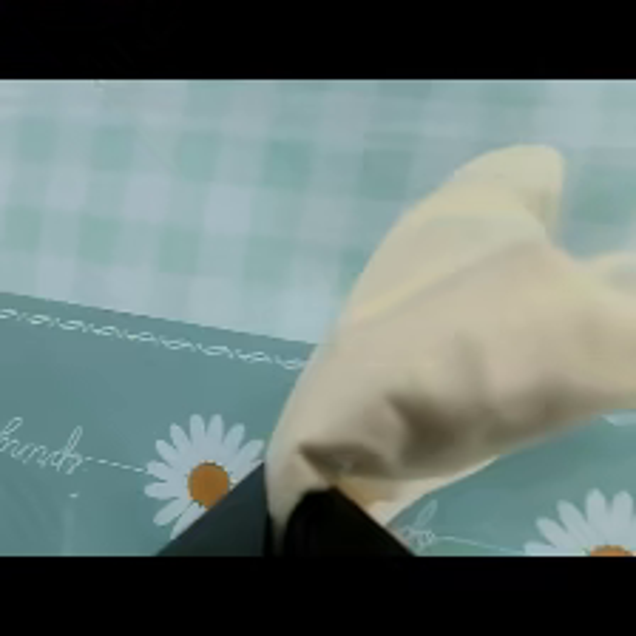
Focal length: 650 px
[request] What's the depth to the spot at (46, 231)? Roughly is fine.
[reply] approx. 579 mm
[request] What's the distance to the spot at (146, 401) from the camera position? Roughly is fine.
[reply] approx. 557 mm
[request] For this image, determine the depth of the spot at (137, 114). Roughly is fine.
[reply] approx. 549 mm
